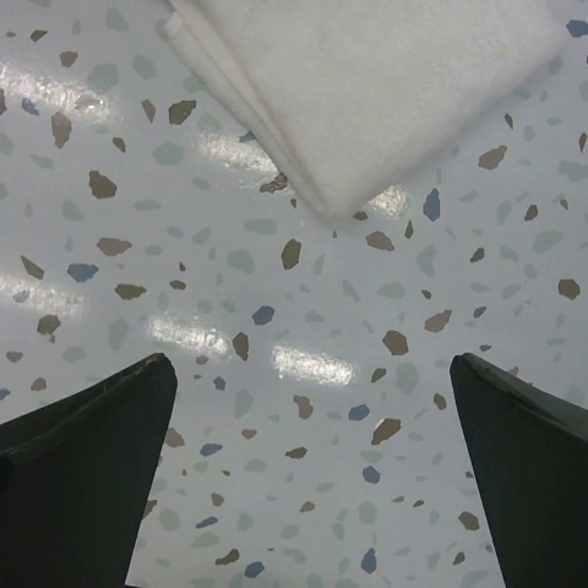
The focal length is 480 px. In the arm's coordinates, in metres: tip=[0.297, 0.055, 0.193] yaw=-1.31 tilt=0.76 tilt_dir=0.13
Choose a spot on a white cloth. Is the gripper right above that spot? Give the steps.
White cloth: at (350, 91)
Where the gripper would land: (281, 293)
Offset right in the picture ~ 0.039 m
Offset up in the picture ~ 0.122 m
Picture right, in the arm's axes = (cos(yaw), sin(yaw)) = (cos(-1.31), sin(-1.31)) = (0.258, -0.966)
Picture up, in the arm's axes = (-sin(yaw), cos(yaw)) = (0.966, 0.258)
Move = offset right * picture right + offset up * picture up = 0.039 * (0.258, -0.966) + 0.122 * (0.966, 0.258) = (0.128, -0.006) m
Goal = tip + move = (0.297, 0.055) + (0.128, -0.006) = (0.425, 0.049) m
Distance to move = sqrt(0.128**2 + (-0.006)**2) = 0.128 m
Lined up (within 0.02 m)? 0.128 >= 0.02, so no
